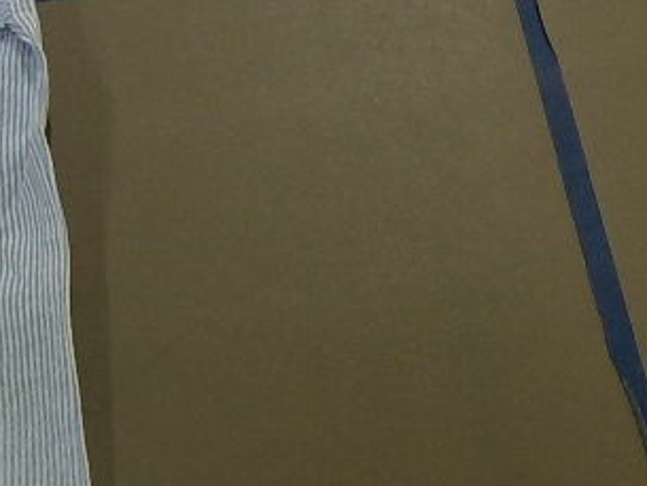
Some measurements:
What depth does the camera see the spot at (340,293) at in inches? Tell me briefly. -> Looks like 13.8 inches.
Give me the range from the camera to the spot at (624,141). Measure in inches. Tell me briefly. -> Approximately 14.7 inches.
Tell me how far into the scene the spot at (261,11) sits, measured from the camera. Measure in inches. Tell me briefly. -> Its depth is about 15.8 inches.
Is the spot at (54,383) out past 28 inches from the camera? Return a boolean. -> False
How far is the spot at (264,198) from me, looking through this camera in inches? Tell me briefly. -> About 14.4 inches from the camera.
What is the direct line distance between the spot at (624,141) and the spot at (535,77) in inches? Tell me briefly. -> Straight line: 1.6 inches.
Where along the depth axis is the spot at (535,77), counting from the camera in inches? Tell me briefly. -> 15.1 inches, roughly.
